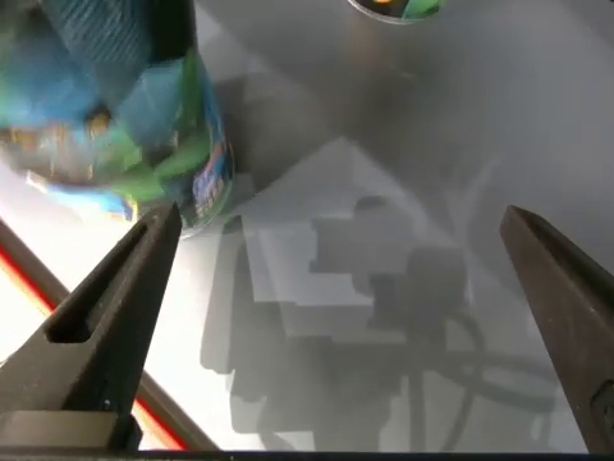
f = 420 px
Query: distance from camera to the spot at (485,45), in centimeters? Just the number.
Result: 24.1
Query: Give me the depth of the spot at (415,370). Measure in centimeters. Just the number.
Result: 18.6
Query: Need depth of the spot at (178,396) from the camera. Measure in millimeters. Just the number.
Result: 171
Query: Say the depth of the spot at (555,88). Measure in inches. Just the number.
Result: 9.5
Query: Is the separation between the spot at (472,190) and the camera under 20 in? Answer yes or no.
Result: Yes
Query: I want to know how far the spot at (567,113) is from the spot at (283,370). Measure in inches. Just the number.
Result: 8.4
